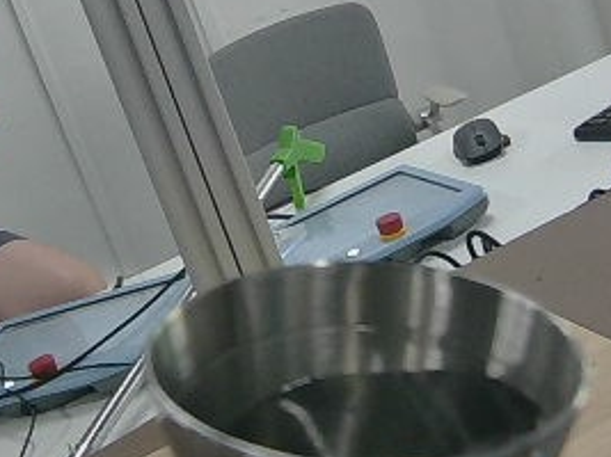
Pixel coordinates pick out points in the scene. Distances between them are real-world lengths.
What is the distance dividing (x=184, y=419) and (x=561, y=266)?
0.613 meters

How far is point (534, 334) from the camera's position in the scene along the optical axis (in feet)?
0.700

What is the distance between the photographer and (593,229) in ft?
2.641

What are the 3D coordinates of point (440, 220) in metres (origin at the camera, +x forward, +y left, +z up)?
(1.142, -0.143, 0.009)

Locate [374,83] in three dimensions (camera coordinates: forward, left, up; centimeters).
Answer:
(242.9, -15.7, 33.4)

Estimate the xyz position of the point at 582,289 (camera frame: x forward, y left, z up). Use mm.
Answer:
(720, -184, -40)

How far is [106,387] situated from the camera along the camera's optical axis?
3.578ft

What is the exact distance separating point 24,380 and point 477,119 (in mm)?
675

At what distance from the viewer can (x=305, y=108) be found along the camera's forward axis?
2408 millimetres

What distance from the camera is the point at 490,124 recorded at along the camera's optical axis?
1.412 metres

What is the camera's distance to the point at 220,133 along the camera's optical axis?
707 millimetres

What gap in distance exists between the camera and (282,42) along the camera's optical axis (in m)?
2.373

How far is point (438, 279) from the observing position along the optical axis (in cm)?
23.0

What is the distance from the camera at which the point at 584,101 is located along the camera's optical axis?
1.462 meters

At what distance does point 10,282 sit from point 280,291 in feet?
4.457
